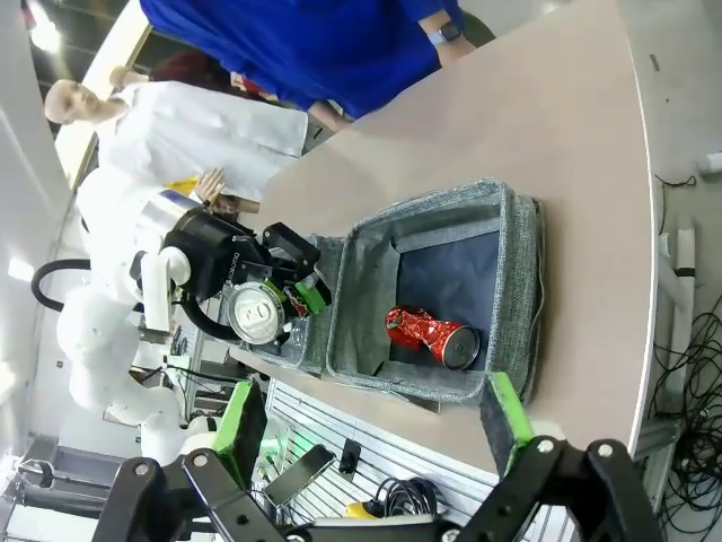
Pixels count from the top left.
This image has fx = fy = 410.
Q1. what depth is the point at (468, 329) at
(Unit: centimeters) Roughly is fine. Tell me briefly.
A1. 43cm.

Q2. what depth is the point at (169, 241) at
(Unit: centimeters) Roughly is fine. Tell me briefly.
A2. 38cm.

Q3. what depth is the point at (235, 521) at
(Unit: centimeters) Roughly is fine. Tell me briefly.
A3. 8cm.

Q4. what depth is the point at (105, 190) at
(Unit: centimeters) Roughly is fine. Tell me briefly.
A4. 42cm.

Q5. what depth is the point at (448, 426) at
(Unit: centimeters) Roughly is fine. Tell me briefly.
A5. 46cm.

